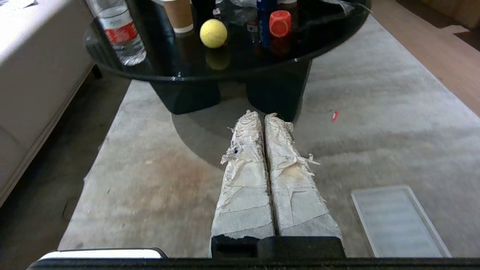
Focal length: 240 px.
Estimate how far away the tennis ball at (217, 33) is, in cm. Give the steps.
Physical size ≈ 6.4 cm
Endpoints: (200, 33), (227, 33)
Apparent size = 227 − 200 = 27 px
Distance from the camera = focal length × physical size ÷ apparent size = 240 × 6.4 ÷ 27 = 56.9 cm
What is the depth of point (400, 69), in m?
1.156
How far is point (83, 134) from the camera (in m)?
1.093
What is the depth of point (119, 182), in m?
0.891
